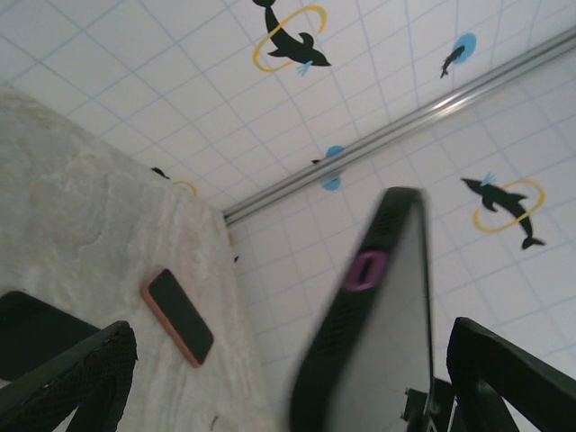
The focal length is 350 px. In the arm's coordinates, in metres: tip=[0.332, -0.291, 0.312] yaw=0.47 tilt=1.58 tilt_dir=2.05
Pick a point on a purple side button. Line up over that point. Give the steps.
Purple side button: at (366, 270)
Where the gripper would land: (291, 339)
Gap right in the image ~ -0.016 m, after correcting for the viewing angle (in raw pixels, the point is right of the landing spot)
Gap up in the image ~ -0.007 m, after correcting for the viewing angle (in raw pixels, the point is above the landing spot)
Image right, in the arm's axes = (cos(yaw), sin(yaw)) = (cos(0.47), sin(0.47)) = (0.892, 0.453)
Image up, in the arm's axes = (-sin(yaw), cos(yaw)) = (-0.453, 0.892)
Move = gap right * image right + gap up * image up = -0.016 * (0.892, 0.453) + (-0.007) * (-0.453, 0.892) = (-0.011, -0.013) m
Goal = tip + move = (0.332, -0.291) + (-0.011, -0.013) = (0.321, -0.304) m
Length of the move = sqrt((-0.011)**2 + (-0.013)**2) = 0.017 m
Already lined up (within 0.02 m)? 0.017 < 0.02, so yes
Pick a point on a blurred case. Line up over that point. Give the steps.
Blurred case: at (378, 333)
Where the gripper would land: (291, 339)
Gap right in the image ~ -0.004 m
Gap up in the image ~ -0.012 m
Image right, in the arm's axes = (cos(yaw), sin(yaw)) = (cos(0.47), sin(0.47)) = (0.892, 0.453)
Image up, in the arm's axes = (-sin(yaw), cos(yaw)) = (-0.453, 0.892)
Move = gap right * image right + gap up * image up = -0.004 * (0.892, 0.453) + (-0.012) * (-0.453, 0.892) = (0.002, -0.013) m
Goal = tip + move = (0.332, -0.291) + (0.002, -0.013) = (0.334, -0.304) m
Length of the move = sqrt(0.002**2 + (-0.013)**2) = 0.013 m
Already lined up (within 0.02 m)? 0.013 < 0.02, so yes
